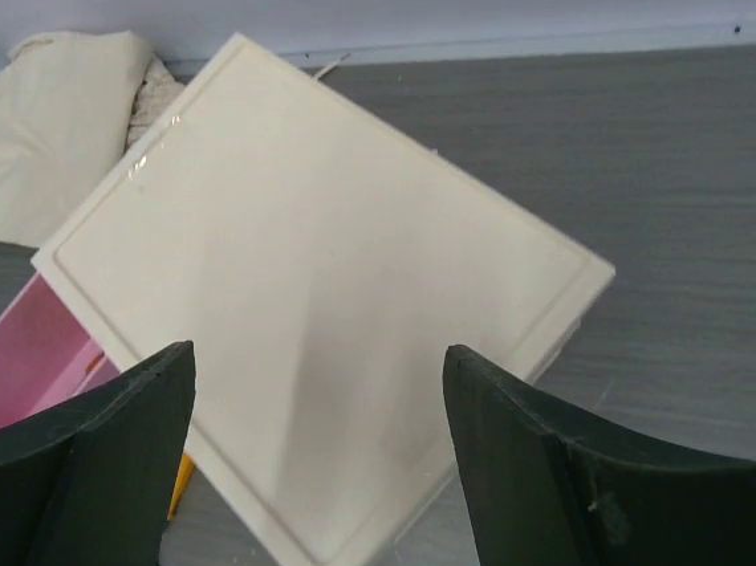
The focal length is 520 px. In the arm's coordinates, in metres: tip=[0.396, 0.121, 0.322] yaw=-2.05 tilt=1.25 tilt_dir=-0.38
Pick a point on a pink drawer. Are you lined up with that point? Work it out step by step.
Pink drawer: at (35, 359)
Where the gripper would land if lowered straight down: (364, 393)
Gap right in the picture: about -0.217 m
Gap up in the picture: about 0.037 m
Picture right, in the arm's axes = (cos(yaw), sin(yaw)) = (cos(-2.05), sin(-2.05)) = (-0.461, -0.887)
Picture up, in the arm's axes = (-sin(yaw), cos(yaw)) = (0.887, -0.461)
Move = gap right * picture right + gap up * picture up = -0.217 * (-0.461, -0.887) + 0.037 * (0.887, -0.461) = (0.133, 0.175) m
Target = tip + move = (0.396, 0.121) + (0.133, 0.175) = (0.529, 0.296) m
Distance to move = sqrt(0.133^2 + 0.175^2) = 0.220 m
Lined up (within 0.02 m)? 0.220 >= 0.02, so no
